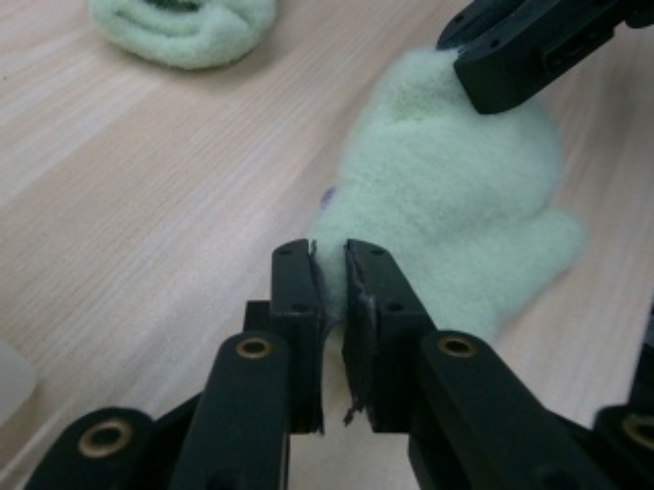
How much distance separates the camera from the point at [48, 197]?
13.7 cm
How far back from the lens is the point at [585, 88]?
20.7 cm
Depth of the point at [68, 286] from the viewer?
12.4 cm
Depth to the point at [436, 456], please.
6.7 cm
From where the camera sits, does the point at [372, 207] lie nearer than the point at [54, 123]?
Yes
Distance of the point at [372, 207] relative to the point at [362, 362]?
4.4 cm
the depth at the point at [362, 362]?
8.0 cm
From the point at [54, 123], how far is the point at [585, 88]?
22.2 cm
